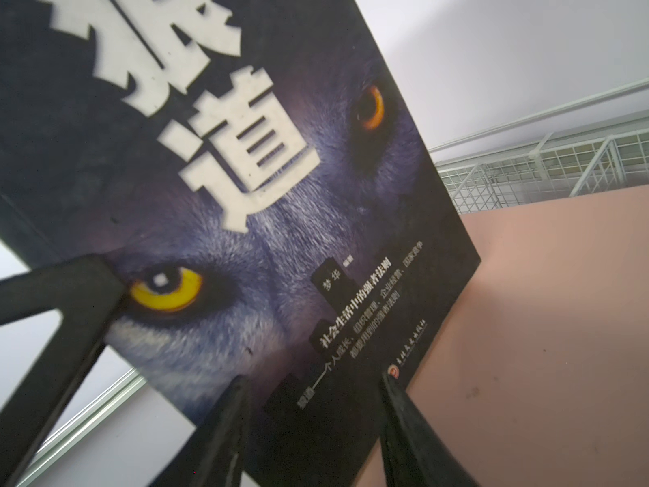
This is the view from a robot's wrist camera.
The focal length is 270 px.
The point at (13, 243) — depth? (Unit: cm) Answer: about 7.2 cm
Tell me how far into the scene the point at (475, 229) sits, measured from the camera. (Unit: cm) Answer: about 20.5 cm
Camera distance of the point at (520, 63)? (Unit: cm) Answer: about 26.9 cm
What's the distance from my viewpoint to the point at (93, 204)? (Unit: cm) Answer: about 8.1 cm
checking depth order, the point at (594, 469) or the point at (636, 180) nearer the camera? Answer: the point at (594, 469)
